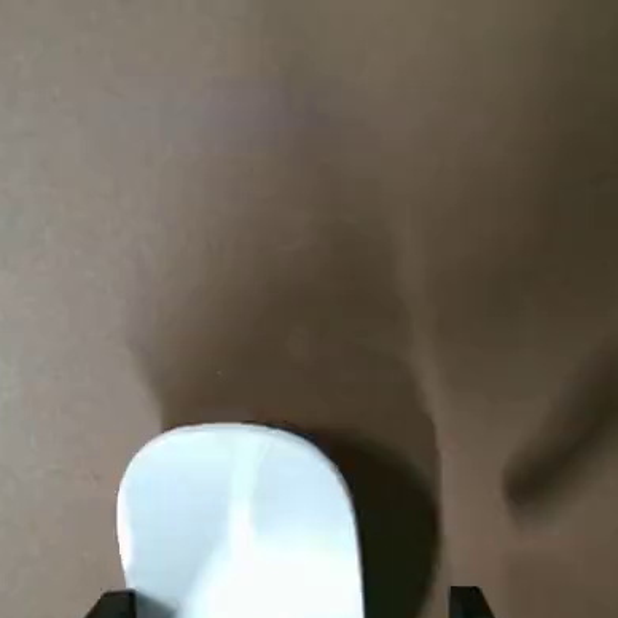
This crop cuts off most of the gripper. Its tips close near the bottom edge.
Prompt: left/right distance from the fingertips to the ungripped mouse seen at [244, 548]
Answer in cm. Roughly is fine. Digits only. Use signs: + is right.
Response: -1

